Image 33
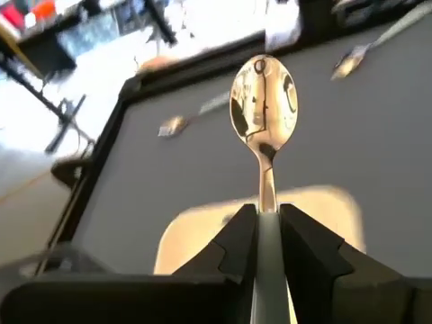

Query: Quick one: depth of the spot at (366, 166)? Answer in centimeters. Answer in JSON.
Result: {"estimate_cm": 26.6}
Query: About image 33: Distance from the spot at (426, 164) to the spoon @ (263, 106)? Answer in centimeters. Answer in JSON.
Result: {"estimate_cm": 20.9}
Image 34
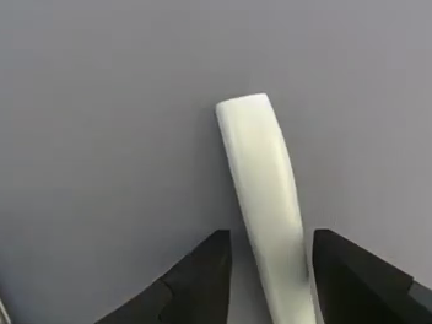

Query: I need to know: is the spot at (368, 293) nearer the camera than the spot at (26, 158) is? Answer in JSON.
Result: {"estimate": true}
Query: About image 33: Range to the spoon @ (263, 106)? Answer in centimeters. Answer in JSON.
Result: {"estimate_cm": 11.7}
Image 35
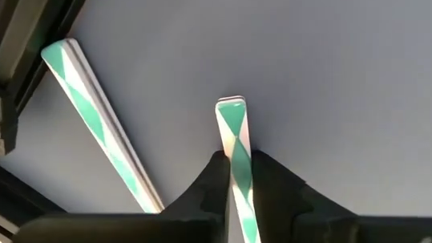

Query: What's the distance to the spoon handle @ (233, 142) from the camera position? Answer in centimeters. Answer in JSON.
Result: {"estimate_cm": 8.8}
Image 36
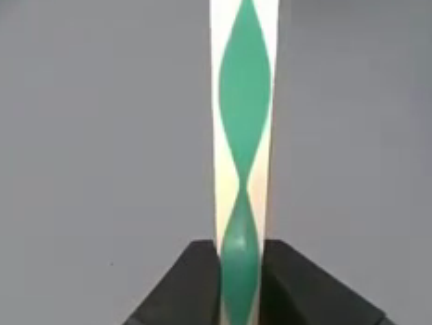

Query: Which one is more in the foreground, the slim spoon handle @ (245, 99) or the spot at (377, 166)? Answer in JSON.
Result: {"estimate": "slim spoon handle @ (245, 99)"}
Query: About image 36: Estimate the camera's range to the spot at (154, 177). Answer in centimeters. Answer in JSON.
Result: {"estimate_cm": 29.1}
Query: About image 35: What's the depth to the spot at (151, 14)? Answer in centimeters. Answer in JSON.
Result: {"estimate_cm": 7.7}
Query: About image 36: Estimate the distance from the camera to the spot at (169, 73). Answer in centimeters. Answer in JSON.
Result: {"estimate_cm": 30.0}
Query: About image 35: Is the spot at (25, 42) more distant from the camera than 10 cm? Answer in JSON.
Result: {"estimate": false}
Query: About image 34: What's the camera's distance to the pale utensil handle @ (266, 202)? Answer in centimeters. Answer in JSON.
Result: {"estimate_cm": 10.0}
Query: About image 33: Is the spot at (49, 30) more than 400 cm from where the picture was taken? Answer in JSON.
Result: {"estimate": false}
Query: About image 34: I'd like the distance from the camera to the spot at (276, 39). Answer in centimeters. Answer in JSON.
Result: {"estimate_cm": 11.0}
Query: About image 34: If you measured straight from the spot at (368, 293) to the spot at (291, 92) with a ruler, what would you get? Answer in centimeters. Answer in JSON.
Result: {"estimate_cm": 6.0}
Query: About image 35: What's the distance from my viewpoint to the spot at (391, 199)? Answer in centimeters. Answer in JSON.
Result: {"estimate_cm": 10.0}
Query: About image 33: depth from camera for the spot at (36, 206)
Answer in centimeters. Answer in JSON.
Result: {"estimate_cm": 207.4}
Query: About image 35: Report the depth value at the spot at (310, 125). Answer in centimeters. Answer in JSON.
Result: {"estimate_cm": 8.9}
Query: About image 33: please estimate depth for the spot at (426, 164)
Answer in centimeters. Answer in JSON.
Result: {"estimate_cm": 24.1}
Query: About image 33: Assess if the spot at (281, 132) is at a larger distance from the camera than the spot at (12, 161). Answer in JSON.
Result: {"estimate": false}
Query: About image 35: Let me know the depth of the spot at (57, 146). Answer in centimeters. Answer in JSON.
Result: {"estimate_cm": 9.9}
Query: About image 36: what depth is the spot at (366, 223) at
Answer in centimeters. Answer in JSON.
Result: {"estimate_cm": 28.6}
